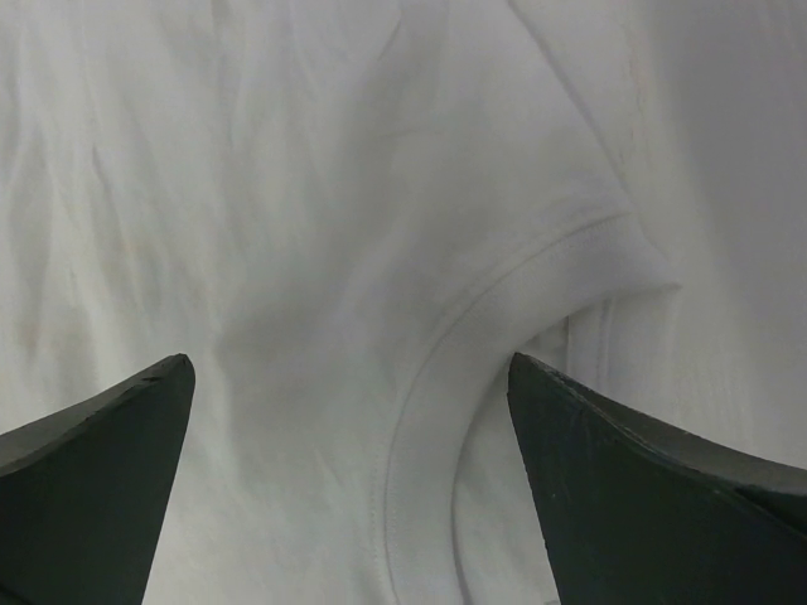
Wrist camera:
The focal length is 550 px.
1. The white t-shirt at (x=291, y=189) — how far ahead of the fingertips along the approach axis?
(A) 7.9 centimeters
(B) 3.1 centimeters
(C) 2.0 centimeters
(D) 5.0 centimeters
D
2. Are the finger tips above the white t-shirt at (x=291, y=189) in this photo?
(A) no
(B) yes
A
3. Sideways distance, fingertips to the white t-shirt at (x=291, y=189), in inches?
Left: 0.7 inches.
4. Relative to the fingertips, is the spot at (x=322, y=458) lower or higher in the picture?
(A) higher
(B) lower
B
